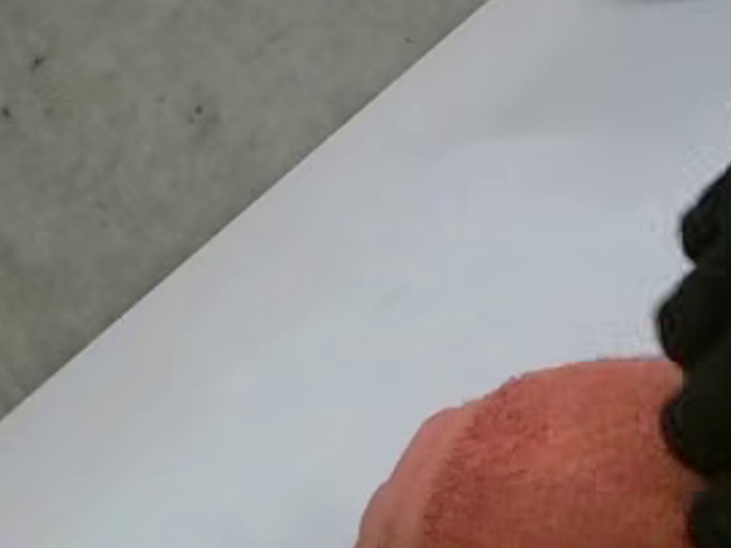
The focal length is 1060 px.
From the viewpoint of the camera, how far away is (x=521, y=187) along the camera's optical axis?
53.5 cm

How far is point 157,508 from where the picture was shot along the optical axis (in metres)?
0.468

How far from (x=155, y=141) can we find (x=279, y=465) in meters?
0.339

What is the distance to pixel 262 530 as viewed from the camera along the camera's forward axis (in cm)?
41.2

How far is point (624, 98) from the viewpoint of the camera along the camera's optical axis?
56.0 centimetres

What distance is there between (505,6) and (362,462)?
518 millimetres

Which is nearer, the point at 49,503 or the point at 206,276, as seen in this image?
the point at 49,503

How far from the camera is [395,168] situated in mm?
658

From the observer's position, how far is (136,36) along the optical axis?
703 millimetres

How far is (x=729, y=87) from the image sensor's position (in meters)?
0.505

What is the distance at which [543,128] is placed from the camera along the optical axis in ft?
1.911

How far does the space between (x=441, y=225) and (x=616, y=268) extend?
137 millimetres

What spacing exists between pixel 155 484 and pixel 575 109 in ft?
0.970

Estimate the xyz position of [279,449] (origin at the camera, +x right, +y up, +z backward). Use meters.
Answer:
(-0.036, -0.072, -0.453)

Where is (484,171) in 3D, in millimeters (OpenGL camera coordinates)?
(64, 56, -576)

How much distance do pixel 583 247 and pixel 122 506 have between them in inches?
9.24

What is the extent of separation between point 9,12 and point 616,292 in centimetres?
43.6

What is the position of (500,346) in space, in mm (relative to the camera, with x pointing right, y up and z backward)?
(53, -28, -428)

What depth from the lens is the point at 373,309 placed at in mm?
513
